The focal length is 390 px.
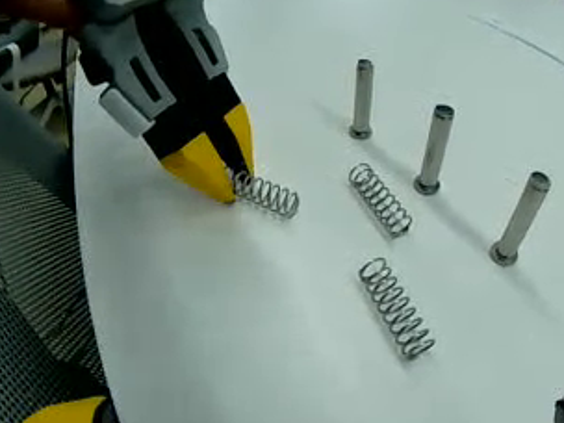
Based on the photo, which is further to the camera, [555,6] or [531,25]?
[555,6]

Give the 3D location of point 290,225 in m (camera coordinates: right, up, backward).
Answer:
(0.005, -0.008, -0.229)

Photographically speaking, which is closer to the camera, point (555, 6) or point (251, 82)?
point (251, 82)

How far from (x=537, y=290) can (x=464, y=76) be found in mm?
261

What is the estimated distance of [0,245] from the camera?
0.731ft

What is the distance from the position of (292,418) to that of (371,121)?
23.1 cm

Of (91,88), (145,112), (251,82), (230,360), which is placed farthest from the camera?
(91,88)

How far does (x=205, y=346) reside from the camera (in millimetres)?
179

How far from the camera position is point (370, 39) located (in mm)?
429

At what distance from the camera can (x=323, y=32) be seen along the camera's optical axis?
45.2 cm

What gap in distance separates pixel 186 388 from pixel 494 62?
0.449 meters

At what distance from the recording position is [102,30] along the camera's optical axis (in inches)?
6.71

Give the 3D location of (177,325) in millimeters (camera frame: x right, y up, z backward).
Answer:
(-54, -56, -187)

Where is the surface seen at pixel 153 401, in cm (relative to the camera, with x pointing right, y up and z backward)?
(-6.2, -8.6, -15.9)

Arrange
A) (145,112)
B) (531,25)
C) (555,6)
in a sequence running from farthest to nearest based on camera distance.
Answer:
(555,6)
(531,25)
(145,112)

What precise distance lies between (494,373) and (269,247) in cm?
13.6

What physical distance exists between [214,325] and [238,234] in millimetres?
59

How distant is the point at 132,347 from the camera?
179 mm

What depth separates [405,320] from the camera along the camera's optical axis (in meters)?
0.170

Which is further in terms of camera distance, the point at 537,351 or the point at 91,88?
the point at 91,88

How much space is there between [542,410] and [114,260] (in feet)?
0.800

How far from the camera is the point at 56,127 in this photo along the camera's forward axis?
71.33 inches

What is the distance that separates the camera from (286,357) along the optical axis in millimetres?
172
